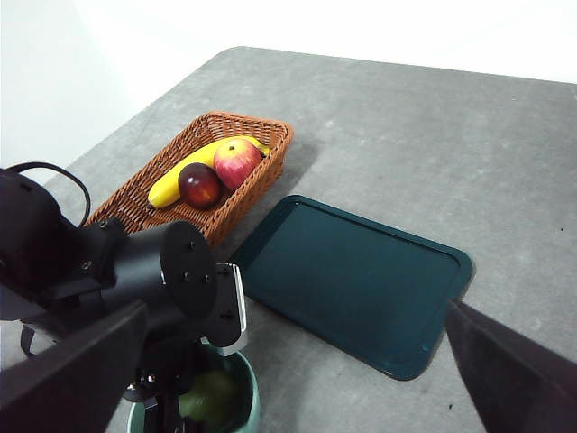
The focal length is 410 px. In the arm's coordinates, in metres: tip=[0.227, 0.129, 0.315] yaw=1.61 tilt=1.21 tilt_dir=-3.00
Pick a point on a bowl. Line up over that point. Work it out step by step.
Bowl: pixel (245, 397)
Where the gripper would land: below the image
Offset right in the image: about -0.113 m
Offset up in the image: about 0.090 m
Image right, in the arm's axes = (cos(yaw), sin(yaw)) = (cos(1.61), sin(1.61)) = (-0.039, 0.999)
Image up, in the arm's axes = (-sin(yaw), cos(yaw)) = (-0.999, -0.039)
Move = offset right * image right + offset up * image up = -0.113 * (-0.039, 0.999) + 0.090 * (-0.999, -0.039) = (-0.086, -0.116) m
Goal = tip + move = (0.227, 0.129) + (-0.086, -0.116) = (0.141, 0.013) m
Length of the move = sqrt((-0.086)^2 + (-0.116)^2) = 0.144 m
Lined up to begin with (within 0.02 m)? 0.144 >= 0.02, so no
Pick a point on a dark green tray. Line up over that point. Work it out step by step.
Dark green tray: pixel (361, 279)
Where the gripper would land: below the image
Offset right in the image: about 0.005 m
Offset up in the image: about 0.228 m
Image right, in the arm's axes = (cos(yaw), sin(yaw)) = (cos(1.61), sin(1.61)) = (-0.039, 0.999)
Image up, in the arm's axes = (-sin(yaw), cos(yaw)) = (-0.999, -0.039)
Move = offset right * image right + offset up * image up = 0.005 * (-0.039, 0.999) + 0.228 * (-0.999, -0.039) = (-0.228, -0.004) m
Goal = tip + move = (0.227, 0.129) + (-0.228, -0.004) = (-0.001, 0.125) m
Length of the move = sqrt((-0.228)^2 + (-0.004)^2) = 0.228 m
Lined up to begin with (within 0.02 m)? 0.228 >= 0.02, so no
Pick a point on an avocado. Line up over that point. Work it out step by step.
Avocado: pixel (212, 397)
Where the gripper would land: below the image
Offset right in the image: about -0.135 m
Offset up in the image: about 0.083 m
Image right, in the arm's axes = (cos(yaw), sin(yaw)) = (cos(1.61), sin(1.61)) = (-0.039, 0.999)
Image up, in the arm's axes = (-sin(yaw), cos(yaw)) = (-0.999, -0.039)
Move = offset right * image right + offset up * image up = -0.135 * (-0.039, 0.999) + 0.083 * (-0.999, -0.039) = (-0.078, -0.138) m
Goal = tip + move = (0.227, 0.129) + (-0.078, -0.138) = (0.149, -0.009) m
Length of the move = sqrt((-0.078)^2 + (-0.138)^2) = 0.159 m
Lined up to begin with (within 0.02 m)? 0.159 >= 0.02, so no
